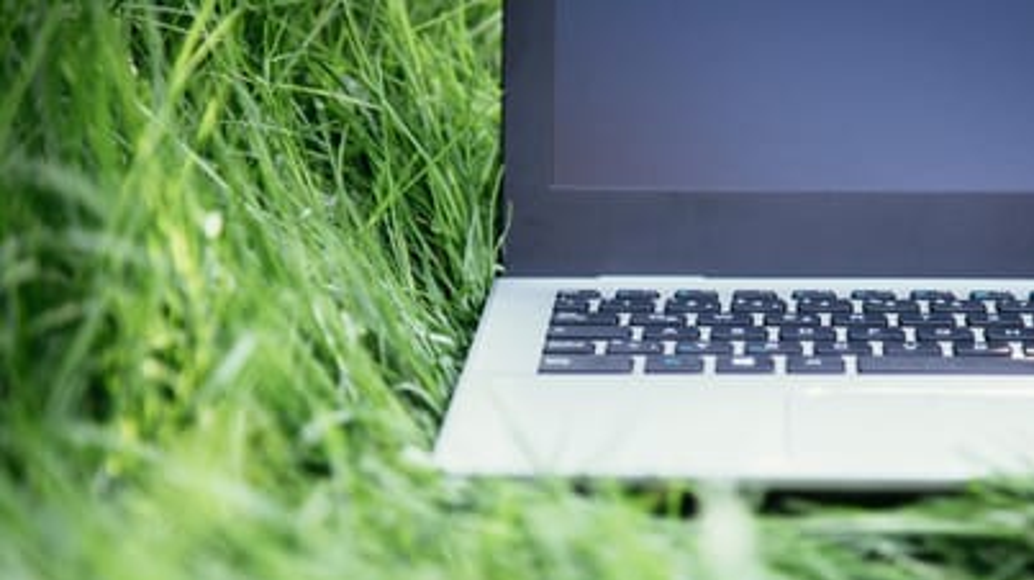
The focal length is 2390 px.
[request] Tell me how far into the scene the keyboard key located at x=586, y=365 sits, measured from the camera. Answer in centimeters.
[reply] Roughly 65.7 cm
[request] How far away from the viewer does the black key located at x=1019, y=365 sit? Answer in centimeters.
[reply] Roughly 65.7 cm
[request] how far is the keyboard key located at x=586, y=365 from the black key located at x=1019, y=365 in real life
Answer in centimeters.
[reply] Roughly 11.9 cm
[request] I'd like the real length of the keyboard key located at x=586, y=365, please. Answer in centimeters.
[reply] Roughly 2.6 cm
